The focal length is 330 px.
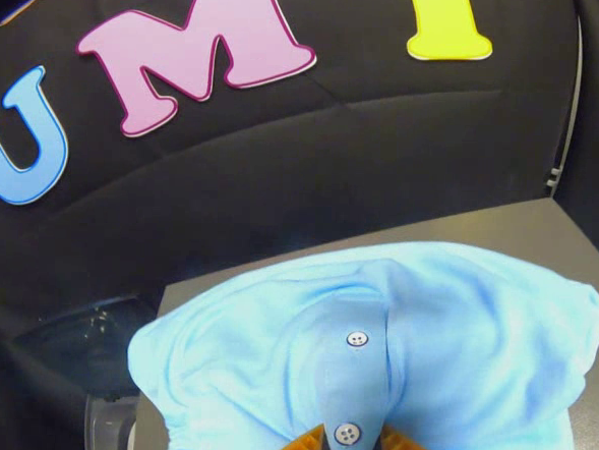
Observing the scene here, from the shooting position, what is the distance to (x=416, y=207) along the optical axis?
694 millimetres

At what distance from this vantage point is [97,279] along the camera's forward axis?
0.758 metres

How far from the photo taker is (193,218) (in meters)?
0.681

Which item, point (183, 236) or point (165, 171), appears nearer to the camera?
point (165, 171)

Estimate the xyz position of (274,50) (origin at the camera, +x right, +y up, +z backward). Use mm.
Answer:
(-56, 334, -480)

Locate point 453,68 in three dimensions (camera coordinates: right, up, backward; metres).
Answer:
(0.246, 0.337, -0.489)

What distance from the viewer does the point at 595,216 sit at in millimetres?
534

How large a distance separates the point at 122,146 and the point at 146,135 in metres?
0.057

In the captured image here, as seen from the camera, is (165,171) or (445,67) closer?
(445,67)

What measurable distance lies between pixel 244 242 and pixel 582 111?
32.15 inches

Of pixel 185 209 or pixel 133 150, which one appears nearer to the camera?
pixel 133 150

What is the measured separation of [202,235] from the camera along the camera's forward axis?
0.709 m

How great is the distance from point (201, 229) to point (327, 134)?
1.115 ft

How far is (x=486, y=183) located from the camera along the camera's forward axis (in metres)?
0.653

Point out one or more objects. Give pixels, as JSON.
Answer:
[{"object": "light blue shirt", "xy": [470, 351]}]

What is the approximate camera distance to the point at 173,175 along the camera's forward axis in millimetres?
616

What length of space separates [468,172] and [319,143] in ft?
1.035

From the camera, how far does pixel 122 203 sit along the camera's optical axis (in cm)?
63.7
